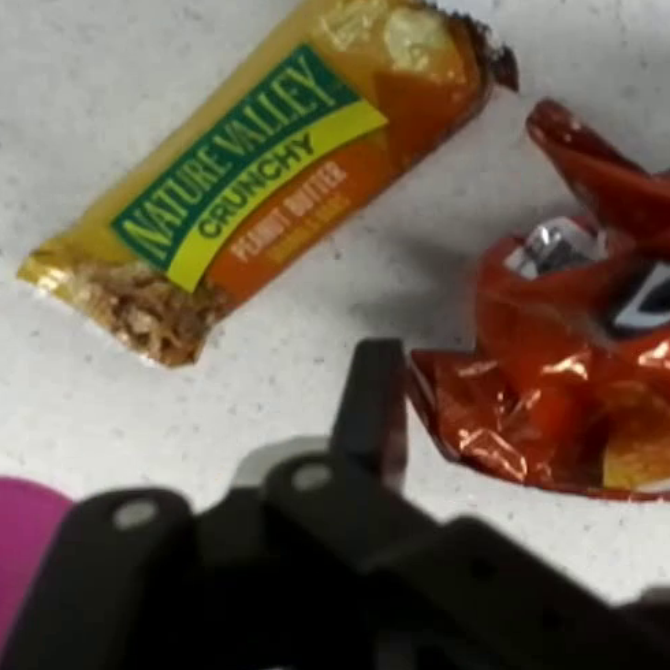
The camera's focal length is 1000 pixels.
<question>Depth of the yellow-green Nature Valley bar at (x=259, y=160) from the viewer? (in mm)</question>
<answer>227 millimeters.</answer>
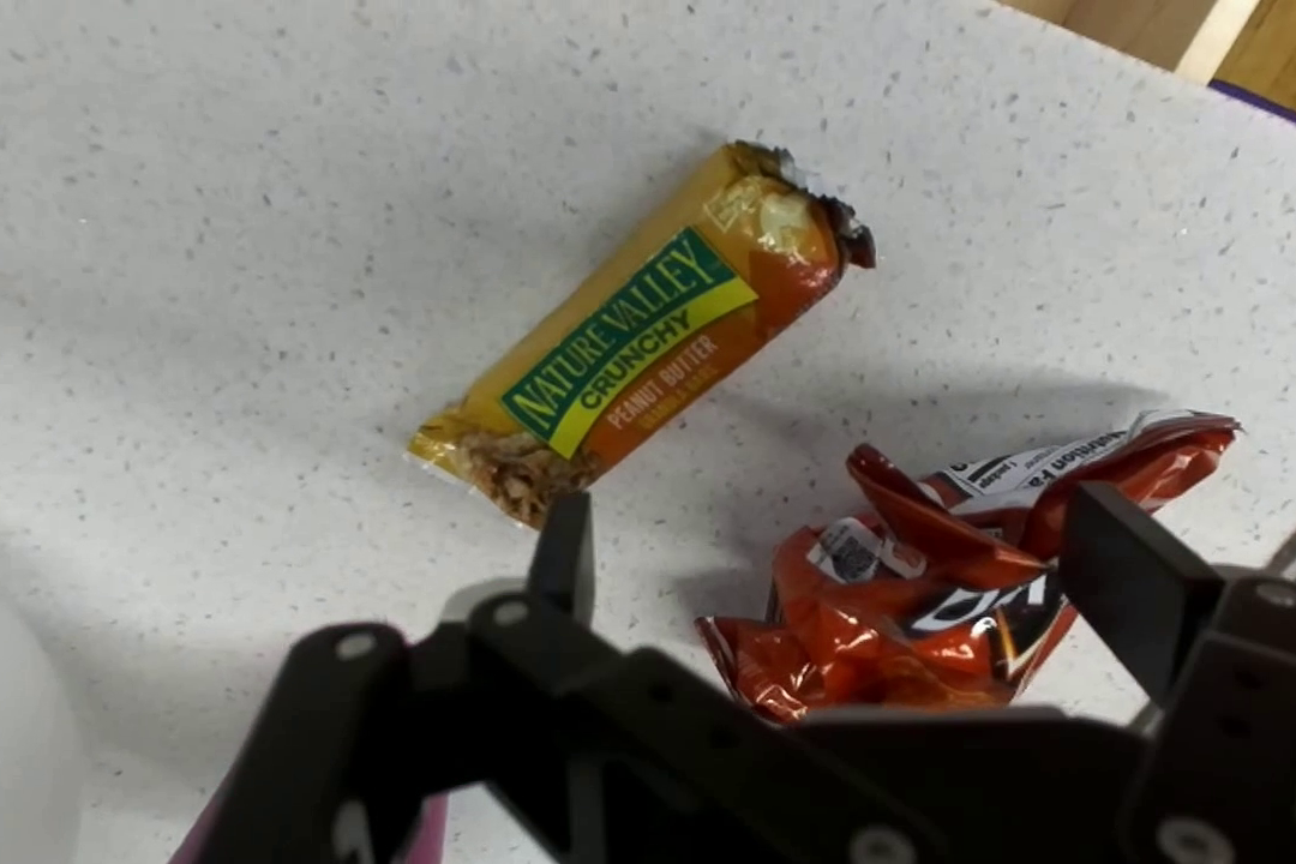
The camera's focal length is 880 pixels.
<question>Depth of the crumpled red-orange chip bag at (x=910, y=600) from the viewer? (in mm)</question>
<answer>218 millimeters.</answer>
